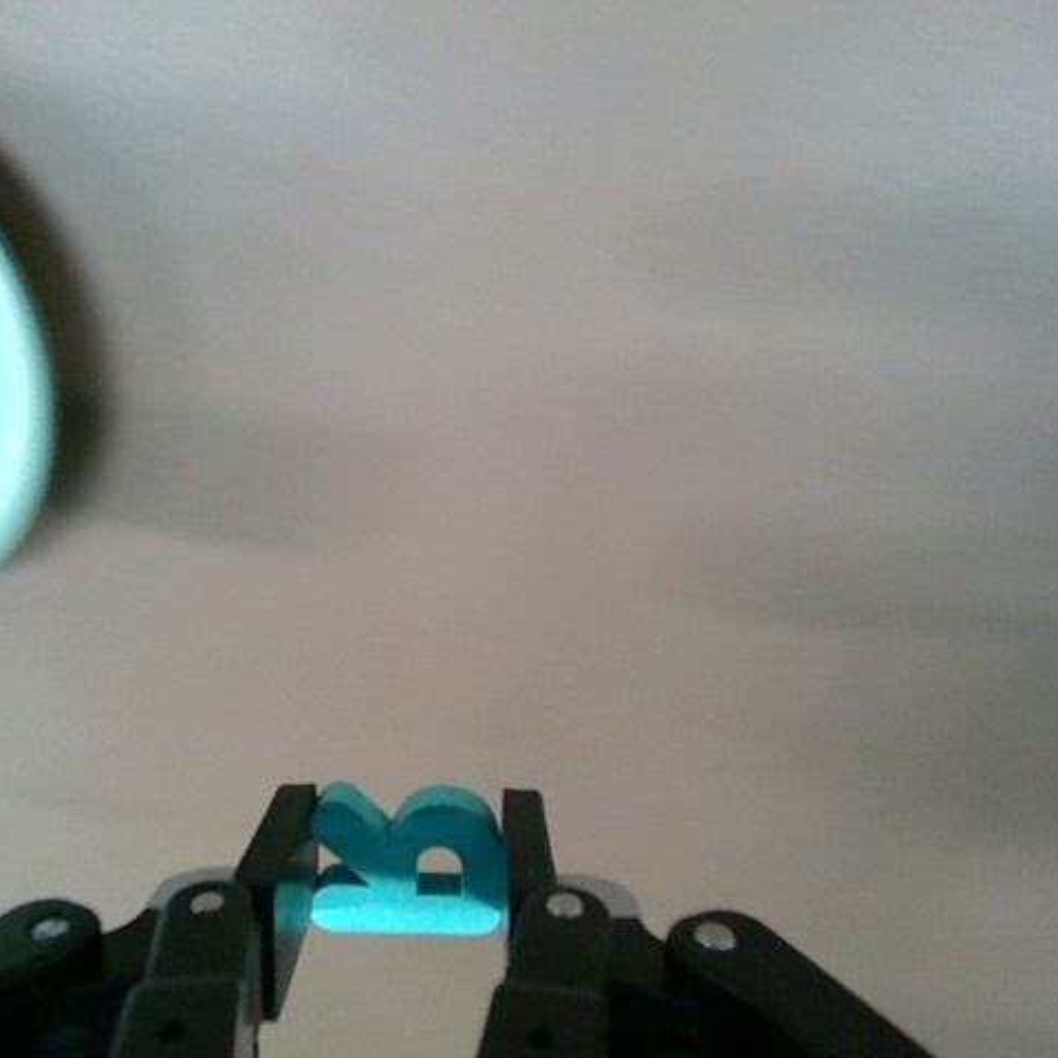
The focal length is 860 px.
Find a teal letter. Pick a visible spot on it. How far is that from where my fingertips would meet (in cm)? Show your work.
Where the fingertips would meet: at (407, 861), depth ≈ 16.4 cm
Teal letter: at (408, 867), depth ≈ 14.3 cm
Ahead = object depth - fingertip depth = 14.3 - 16.4 = -2.1 cm
Right of the fingertips ≈ 0.2 cm
Down from the fingertips ≈ -0.7 cm
Straight-line distance = √(ahead² + right² + down²) = √((-2.1)² + 0.2² + (-0.7)²) = 2.2 cm
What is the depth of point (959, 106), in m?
0.241
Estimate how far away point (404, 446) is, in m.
0.307
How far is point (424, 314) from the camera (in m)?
0.286
